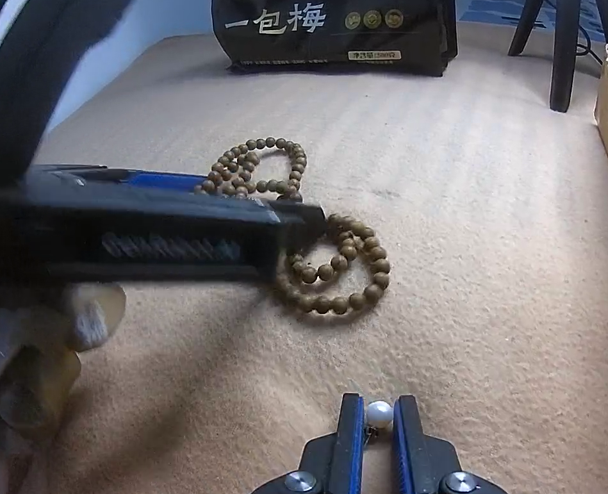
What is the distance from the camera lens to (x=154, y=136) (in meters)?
0.32

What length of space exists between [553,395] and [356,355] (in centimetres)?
7.0

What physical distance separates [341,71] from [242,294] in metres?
0.26

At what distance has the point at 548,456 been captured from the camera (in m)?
0.09

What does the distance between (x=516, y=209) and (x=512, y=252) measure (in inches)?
1.18

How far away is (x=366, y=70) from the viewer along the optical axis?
0.33 meters

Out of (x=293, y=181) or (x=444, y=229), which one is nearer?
(x=444, y=229)

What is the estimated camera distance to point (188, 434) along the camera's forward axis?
0.13 metres

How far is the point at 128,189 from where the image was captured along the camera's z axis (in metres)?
0.09

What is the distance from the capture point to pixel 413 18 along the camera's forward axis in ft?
0.90

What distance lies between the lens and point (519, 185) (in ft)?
0.59

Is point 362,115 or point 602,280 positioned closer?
point 602,280

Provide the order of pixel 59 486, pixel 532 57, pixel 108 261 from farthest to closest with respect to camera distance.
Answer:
pixel 532 57 > pixel 59 486 > pixel 108 261

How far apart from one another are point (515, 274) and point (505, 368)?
0.04 m

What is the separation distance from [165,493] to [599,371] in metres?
0.16

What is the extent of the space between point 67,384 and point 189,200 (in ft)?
0.30

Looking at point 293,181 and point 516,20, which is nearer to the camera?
point 293,181

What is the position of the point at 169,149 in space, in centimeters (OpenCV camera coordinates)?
(-10.7, -7.8, 29.3)

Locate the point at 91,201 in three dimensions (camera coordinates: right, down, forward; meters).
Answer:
(-0.049, -0.012, 0.081)

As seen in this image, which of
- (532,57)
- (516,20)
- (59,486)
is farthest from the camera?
(516,20)

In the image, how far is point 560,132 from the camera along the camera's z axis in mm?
212

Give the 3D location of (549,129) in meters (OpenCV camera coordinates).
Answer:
(0.156, -0.084, 0.216)

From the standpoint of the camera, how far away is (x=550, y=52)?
0.33 m
